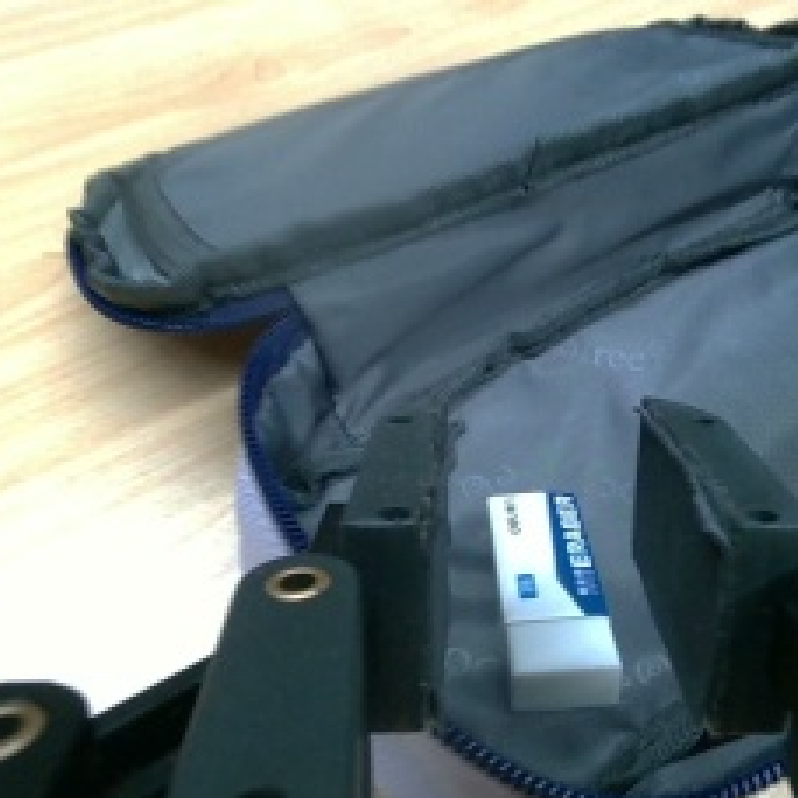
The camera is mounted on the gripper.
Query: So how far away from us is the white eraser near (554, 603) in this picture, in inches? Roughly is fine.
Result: 5 in.
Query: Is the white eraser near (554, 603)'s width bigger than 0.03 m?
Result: No.
